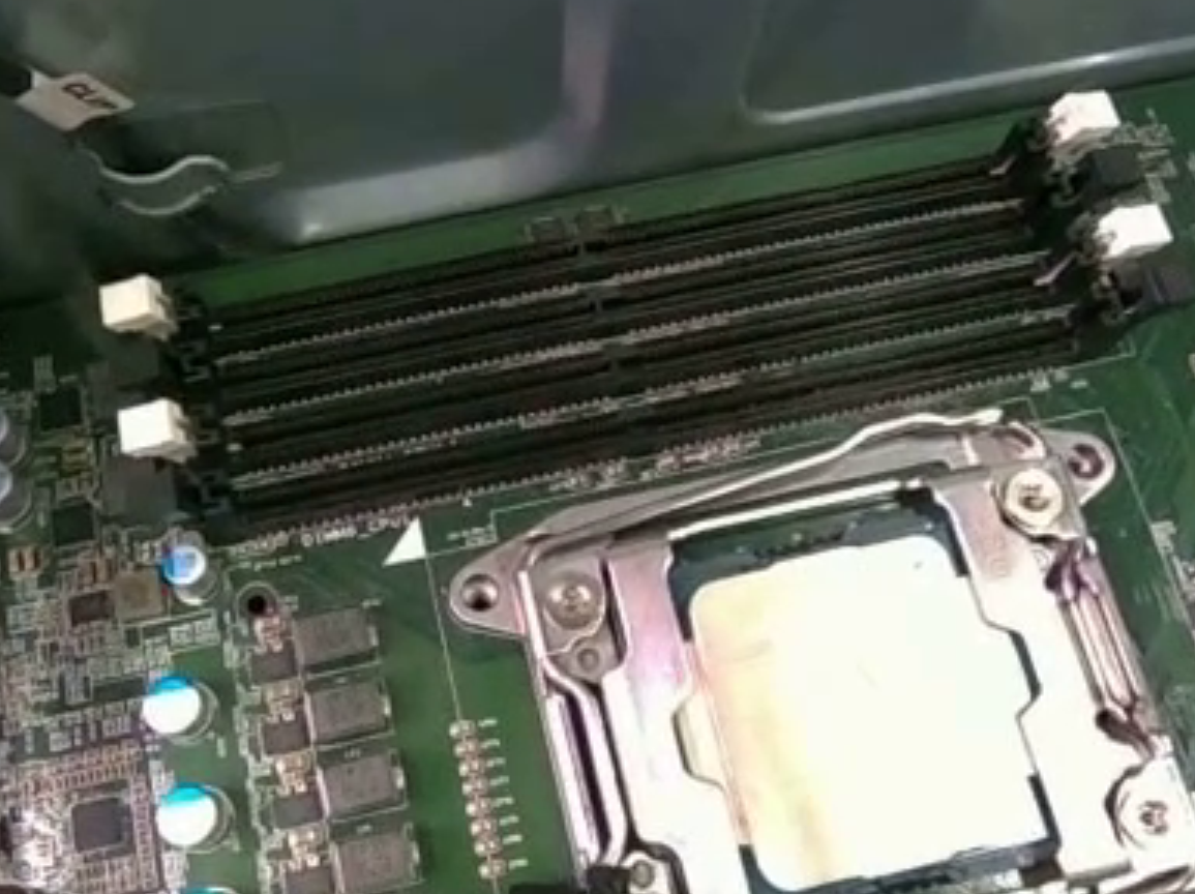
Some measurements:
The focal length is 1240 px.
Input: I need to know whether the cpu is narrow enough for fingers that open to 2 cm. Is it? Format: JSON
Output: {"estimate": false}
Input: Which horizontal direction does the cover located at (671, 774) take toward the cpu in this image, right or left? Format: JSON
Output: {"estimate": "right"}
